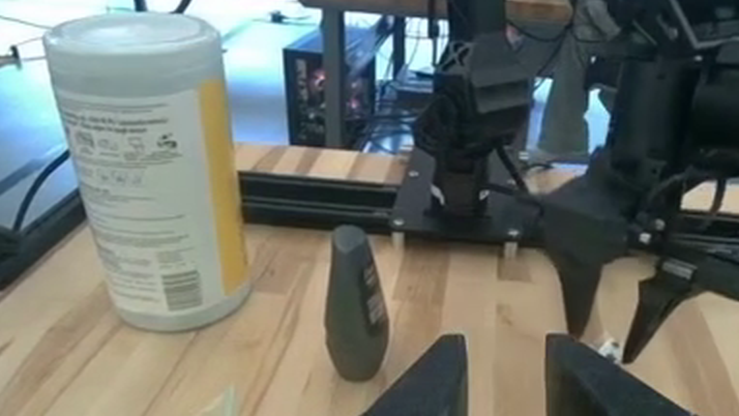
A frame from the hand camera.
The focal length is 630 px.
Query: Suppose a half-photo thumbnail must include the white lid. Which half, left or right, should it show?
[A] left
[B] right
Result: [A] left
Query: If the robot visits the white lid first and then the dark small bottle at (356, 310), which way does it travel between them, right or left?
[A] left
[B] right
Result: [B] right
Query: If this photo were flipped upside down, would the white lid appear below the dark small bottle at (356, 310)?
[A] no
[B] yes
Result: [B] yes
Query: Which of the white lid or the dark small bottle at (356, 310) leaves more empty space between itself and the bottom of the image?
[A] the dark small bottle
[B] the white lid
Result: [B] the white lid
